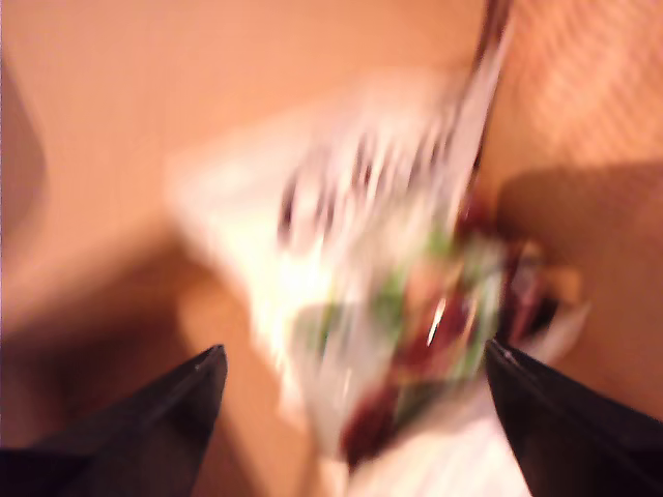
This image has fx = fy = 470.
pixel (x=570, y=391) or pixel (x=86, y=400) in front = pixel (x=570, y=391)
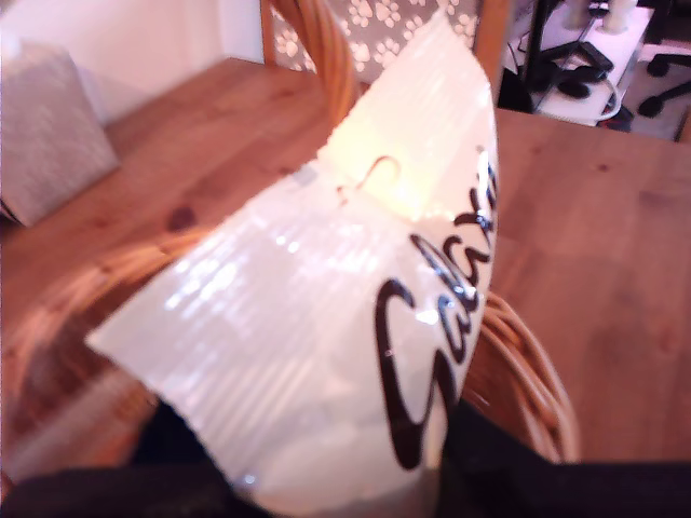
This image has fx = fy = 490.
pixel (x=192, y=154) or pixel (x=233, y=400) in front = pixel (x=233, y=400)
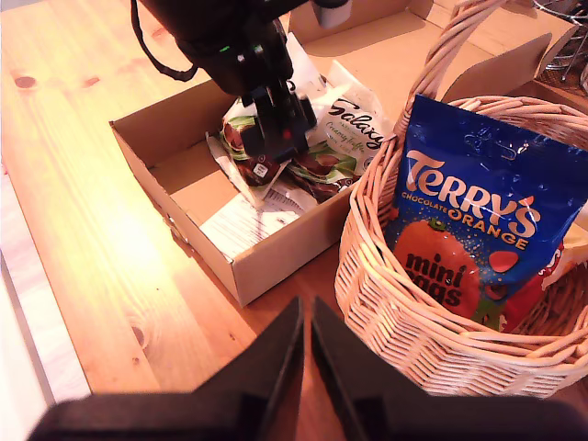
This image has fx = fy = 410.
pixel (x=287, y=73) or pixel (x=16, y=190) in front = pixel (x=287, y=73)
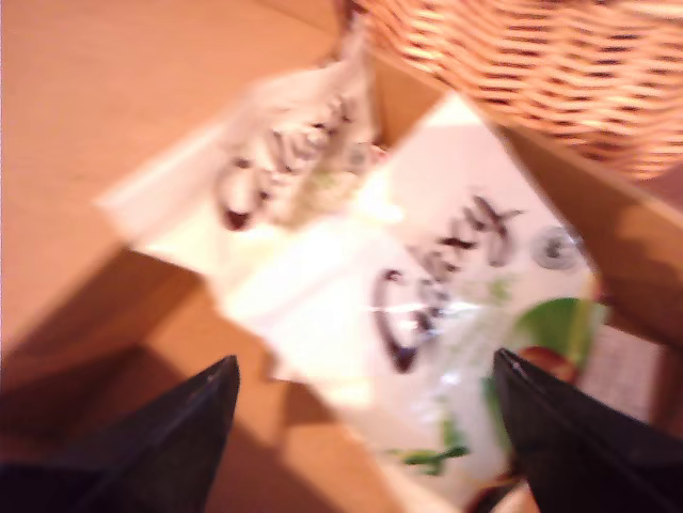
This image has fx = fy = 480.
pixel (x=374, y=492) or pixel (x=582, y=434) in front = pixel (x=582, y=434)
